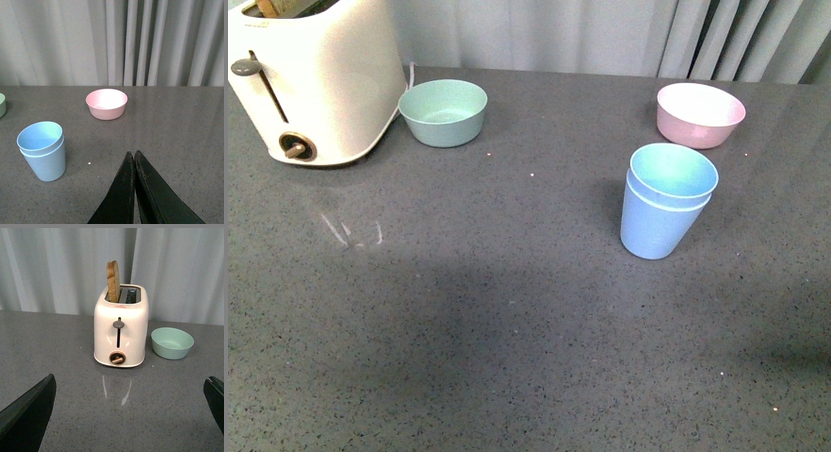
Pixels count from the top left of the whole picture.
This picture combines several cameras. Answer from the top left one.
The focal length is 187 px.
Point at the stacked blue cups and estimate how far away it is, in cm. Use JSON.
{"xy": [42, 151], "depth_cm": 29.8}
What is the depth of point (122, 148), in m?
0.428
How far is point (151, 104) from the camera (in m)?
0.597
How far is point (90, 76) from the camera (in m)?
0.702
